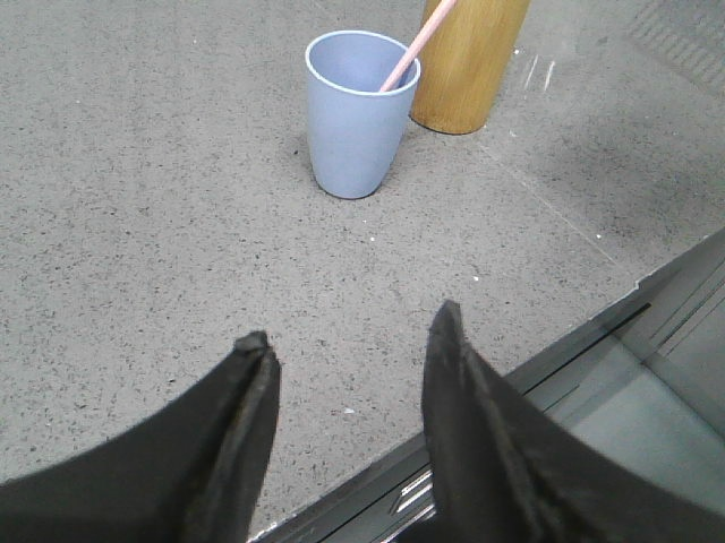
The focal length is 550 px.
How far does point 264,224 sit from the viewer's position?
0.408m

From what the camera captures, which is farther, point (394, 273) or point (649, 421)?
point (649, 421)

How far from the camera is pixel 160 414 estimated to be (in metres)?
0.082

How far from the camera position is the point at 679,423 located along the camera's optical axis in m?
1.339

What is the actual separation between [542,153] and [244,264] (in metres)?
0.292

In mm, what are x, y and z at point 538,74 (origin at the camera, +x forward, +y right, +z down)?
(602, 189, -186)

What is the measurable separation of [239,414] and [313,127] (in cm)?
32.3

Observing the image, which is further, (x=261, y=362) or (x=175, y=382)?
(x=175, y=382)

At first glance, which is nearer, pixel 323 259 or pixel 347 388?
pixel 347 388

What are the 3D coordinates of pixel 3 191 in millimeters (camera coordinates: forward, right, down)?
(398, -256, -39)

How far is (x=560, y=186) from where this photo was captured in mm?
480

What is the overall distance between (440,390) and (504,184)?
1.252 feet

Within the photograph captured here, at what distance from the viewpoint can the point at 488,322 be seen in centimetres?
37.5

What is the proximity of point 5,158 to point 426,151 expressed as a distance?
332mm

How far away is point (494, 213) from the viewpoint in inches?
17.59

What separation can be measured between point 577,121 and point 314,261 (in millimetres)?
321

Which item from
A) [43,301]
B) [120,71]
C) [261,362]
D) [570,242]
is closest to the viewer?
[261,362]

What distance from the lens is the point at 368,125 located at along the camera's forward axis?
368 mm

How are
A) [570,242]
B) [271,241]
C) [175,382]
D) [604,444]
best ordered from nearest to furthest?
[175,382] → [271,241] → [570,242] → [604,444]

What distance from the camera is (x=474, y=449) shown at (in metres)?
0.093

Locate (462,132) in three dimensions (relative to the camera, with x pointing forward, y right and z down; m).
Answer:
(0.510, 0.091, -0.104)

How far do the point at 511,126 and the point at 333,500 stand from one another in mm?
375

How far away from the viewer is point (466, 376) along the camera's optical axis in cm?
10.1
